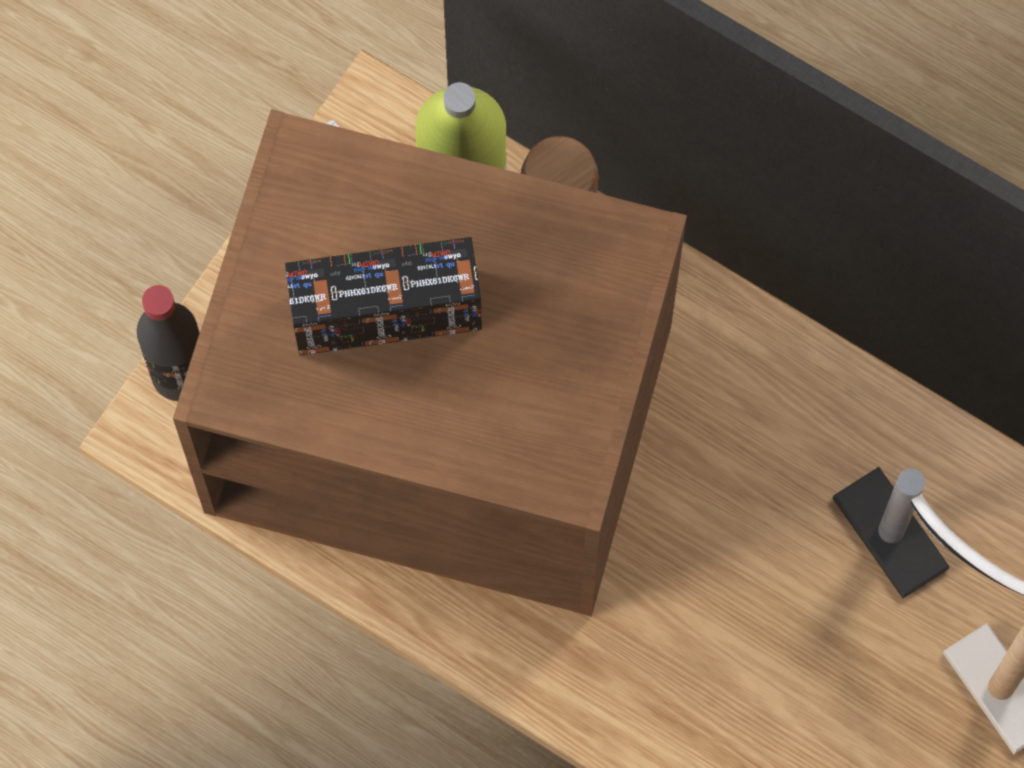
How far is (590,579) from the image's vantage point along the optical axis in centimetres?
325.8

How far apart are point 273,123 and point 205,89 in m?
1.067

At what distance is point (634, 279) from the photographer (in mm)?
3157

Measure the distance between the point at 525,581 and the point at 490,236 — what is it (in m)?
0.404

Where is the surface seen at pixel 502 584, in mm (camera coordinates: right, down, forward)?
(-9, 199, 3395)

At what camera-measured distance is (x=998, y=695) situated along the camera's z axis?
10.969 ft

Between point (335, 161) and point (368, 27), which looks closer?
point (335, 161)

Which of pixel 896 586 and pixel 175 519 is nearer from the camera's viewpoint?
pixel 896 586

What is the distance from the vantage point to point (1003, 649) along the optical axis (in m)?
3.373

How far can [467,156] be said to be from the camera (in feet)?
10.760

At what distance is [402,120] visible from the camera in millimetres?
3557

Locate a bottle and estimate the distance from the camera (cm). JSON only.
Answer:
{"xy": [166, 340], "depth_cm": 331.0}

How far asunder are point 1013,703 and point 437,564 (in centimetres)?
58.3

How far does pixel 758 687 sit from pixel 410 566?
365mm

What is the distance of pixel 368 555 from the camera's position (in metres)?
3.411

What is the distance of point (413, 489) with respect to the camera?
3261mm

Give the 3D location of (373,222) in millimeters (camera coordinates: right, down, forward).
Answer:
(-128, -150, 3174)

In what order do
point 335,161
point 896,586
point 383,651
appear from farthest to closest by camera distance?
1. point 383,651
2. point 896,586
3. point 335,161
